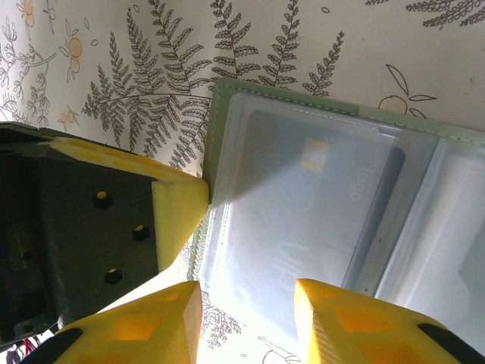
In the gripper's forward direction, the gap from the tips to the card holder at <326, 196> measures 19 mm.
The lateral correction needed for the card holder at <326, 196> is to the right.
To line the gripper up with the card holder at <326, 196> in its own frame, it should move 27 mm to the right and 25 mm up.
